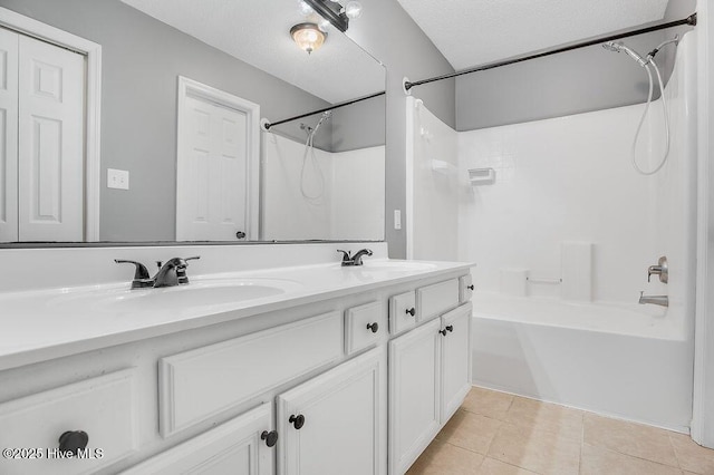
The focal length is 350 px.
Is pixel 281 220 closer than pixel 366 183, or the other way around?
pixel 281 220

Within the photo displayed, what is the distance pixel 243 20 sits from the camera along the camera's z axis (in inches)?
52.0

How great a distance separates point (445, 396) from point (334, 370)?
861 millimetres

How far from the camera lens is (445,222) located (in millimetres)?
2953

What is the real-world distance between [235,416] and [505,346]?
75.7 inches

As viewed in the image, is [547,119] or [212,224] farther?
[547,119]

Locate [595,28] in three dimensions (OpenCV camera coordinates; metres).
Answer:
(1.75, -1.54, 2.59)

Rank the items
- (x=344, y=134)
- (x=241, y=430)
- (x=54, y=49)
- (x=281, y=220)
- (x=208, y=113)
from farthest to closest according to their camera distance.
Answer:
(x=344, y=134) > (x=281, y=220) > (x=208, y=113) > (x=54, y=49) > (x=241, y=430)

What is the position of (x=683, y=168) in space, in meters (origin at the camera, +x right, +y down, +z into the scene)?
(1.66, -0.35, 1.79)

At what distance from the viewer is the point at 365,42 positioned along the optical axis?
1.98m

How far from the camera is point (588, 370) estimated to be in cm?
197

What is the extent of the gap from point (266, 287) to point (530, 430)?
1601 millimetres

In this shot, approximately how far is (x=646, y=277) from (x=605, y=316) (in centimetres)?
42

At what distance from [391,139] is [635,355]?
5.82 ft

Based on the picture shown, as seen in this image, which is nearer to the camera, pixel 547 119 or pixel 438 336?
pixel 438 336

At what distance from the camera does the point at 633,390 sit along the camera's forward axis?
6.07 ft

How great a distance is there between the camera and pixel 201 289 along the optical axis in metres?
0.99

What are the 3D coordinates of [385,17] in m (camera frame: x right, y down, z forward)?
(0.18, -1.37, 2.18)

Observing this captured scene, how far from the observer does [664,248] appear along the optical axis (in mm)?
2250

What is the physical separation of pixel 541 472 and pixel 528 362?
731mm

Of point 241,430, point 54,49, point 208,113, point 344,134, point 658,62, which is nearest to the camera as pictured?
point 241,430

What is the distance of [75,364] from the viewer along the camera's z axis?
0.47m

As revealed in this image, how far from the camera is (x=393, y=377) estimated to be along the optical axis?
1.18 m
